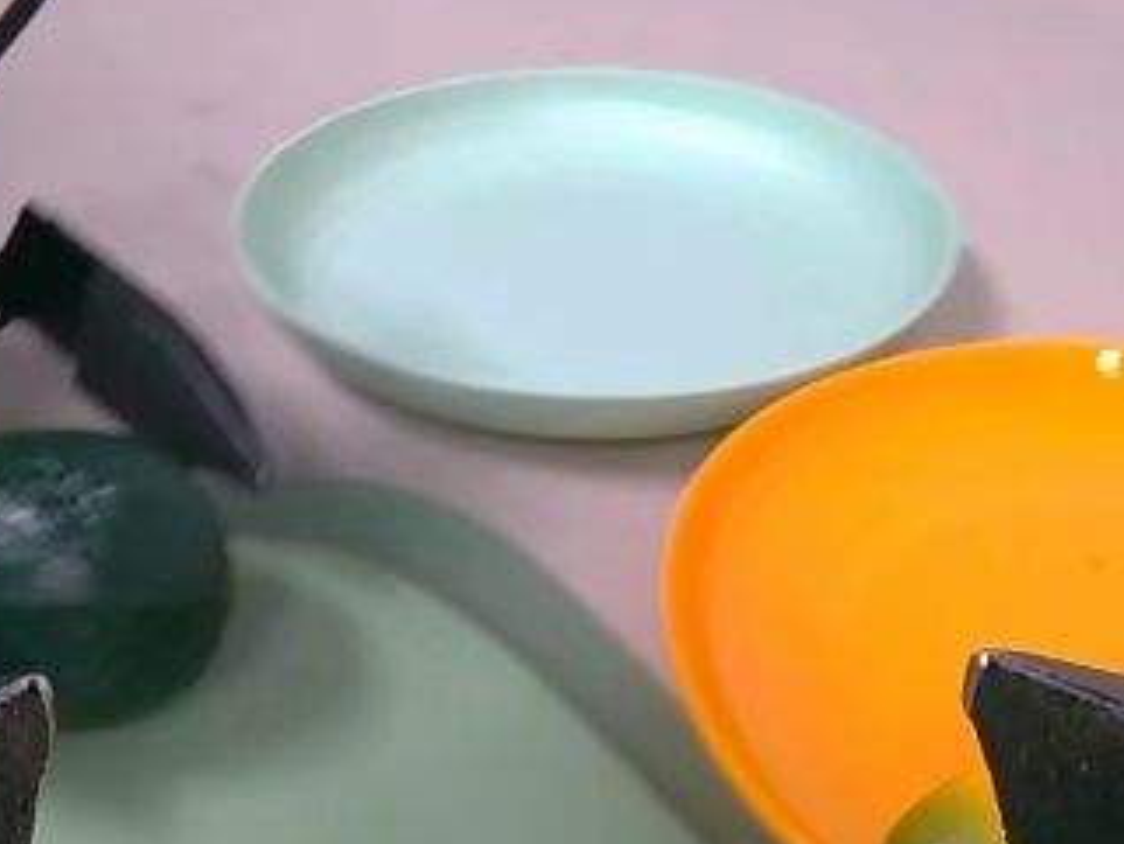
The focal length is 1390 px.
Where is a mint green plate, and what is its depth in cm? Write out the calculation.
Pixel: (554, 253)
Endpoints: (239, 253), (957, 253)
Apparent span = 957 - 239 = 718 px
Actual span ~ 18.2 cm
Distance = focal length * actual span / apparent span = 1390 * 18.2 / 718 = 35.2 cm
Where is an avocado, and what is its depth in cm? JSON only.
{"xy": [64, 551], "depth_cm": 22.5}
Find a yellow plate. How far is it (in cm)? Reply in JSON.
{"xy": [1076, 499], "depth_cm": 28.2}
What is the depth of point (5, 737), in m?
0.093
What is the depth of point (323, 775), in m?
0.240
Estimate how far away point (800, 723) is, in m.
0.239
